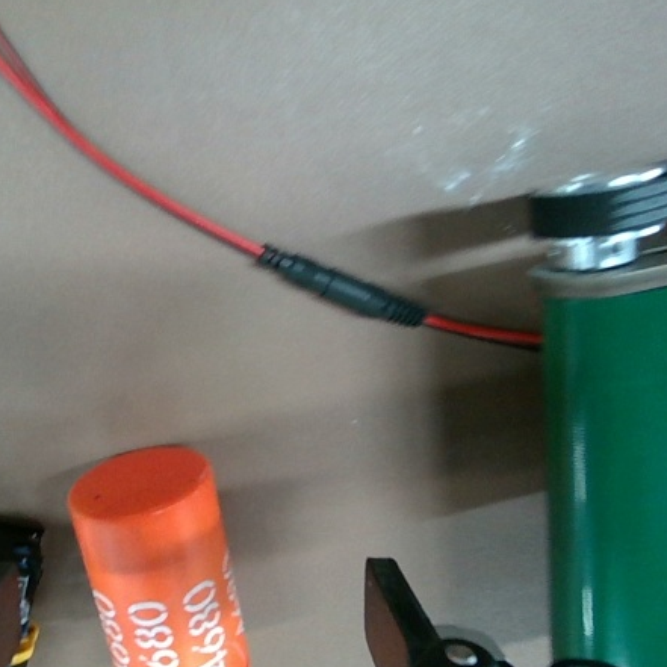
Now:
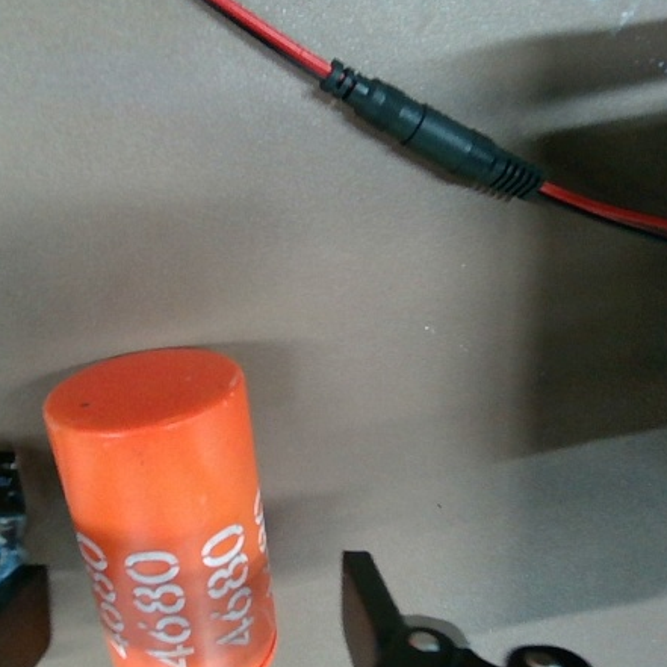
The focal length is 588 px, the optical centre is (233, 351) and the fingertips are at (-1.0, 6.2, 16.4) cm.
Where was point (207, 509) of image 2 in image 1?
[186, 569]
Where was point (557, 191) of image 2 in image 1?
[437, 320]
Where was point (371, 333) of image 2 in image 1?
[311, 427]
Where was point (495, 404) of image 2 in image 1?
[414, 475]
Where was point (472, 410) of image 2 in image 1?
[397, 481]
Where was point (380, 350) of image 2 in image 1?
[318, 439]
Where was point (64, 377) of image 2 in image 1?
[80, 473]
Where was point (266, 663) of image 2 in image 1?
out of view
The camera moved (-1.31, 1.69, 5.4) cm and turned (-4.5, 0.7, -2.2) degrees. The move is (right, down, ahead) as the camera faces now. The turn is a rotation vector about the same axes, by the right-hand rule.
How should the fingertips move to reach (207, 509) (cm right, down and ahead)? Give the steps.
In image 1: (186, 569)
Lens distortion: small
With the camera's turn undone = (186, 569) rotated by (4.5, -0.7, 2.2) degrees = (173, 516)
Shift in x = 173 − 207 = -34 px
Pixels from centre = 173 − 233 = -60 px
Depth = (focal length × move right − pixels from centre × move ahead) ÷ shift = (588 × (-1.31) − (-60) × 5.4) ÷ (-34) = (-770.28 − (-324)) ÷ (-34) = -446.28 ÷ (-34) = 13.1 cm
Right of the camera = (x − centre x) × depth ÷ focal length = (207 − 233) × 13.1 ÷ 588 = -0.6 cm
Down from the camera = (y − centre y) × depth ÷ focal length = (509 − 351) × 13.1 ÷ 588 = 3.5 cm
Offset = (right, down, depth) − fingertips = (-0.6, 3.5, 13.1) − (-1.0, 6.2, 16.4) = (0.4, -2.7, -3.3) cm
Between the fingers? no
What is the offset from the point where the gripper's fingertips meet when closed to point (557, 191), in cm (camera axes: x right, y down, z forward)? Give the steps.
In image 1: (437, 320)
Lens distortion: small
With the camera's turn undone = (437, 320) rotated by (4.5, -0.7, 2.2) degrees = (432, 281)
Shift in x = 432 − 557 = -125 px
Pixels from centre = 432 − 233 = 199 px
Depth = (focal length × move right − pixels from centre × move ahead) ÷ shift = (588 × (-1.31) − 199 × 5.4) ÷ (-125) = (-770.28 − 1074.6) ÷ (-125) = -1844.88 ÷ (-125) = 14.8 cm
Right of the camera = (x − centre x) × depth ÷ focal length = (557 − 233) × 14.8 ÷ 588 = 8.2 cm
Down from the camera = (y − centre y) × depth ÷ focal length = (191 − 351) × 14.8 ÷ 588 = -4.0 cm
Offset = (right, down, depth) − fingertips = (8.2, -4.0, 14.8) − (-1.0, 6.2, 16.4) = (9.2, -10.2, -1.6) cm
Between the fingers? no
